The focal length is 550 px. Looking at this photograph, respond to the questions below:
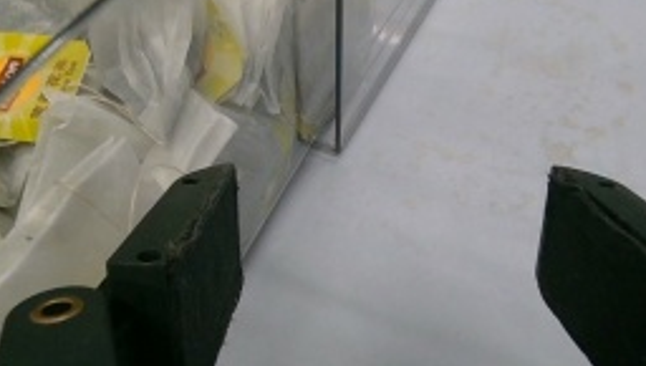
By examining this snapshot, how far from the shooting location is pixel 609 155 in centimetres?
19.2

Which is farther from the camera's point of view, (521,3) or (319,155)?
(521,3)

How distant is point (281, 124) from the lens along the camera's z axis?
0.166m

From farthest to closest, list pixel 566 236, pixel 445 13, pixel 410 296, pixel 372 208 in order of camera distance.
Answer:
pixel 445 13 → pixel 372 208 → pixel 410 296 → pixel 566 236

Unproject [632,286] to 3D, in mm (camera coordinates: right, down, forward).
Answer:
(42, 14, 72)

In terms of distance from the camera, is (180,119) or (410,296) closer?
(180,119)

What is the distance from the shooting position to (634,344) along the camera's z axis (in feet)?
0.234

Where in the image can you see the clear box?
(341,8)

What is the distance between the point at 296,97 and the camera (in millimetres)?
170

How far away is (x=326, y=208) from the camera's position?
18.1 centimetres

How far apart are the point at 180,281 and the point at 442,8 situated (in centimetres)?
21.6

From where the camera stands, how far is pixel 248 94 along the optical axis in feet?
0.483

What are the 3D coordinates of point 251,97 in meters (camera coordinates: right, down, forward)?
(-0.019, -0.023, 0.148)

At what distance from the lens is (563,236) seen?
0.292ft

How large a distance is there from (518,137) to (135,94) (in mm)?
135

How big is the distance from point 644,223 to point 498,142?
0.410 feet

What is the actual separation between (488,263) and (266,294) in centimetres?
6.8

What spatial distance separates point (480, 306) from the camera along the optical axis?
0.517ft
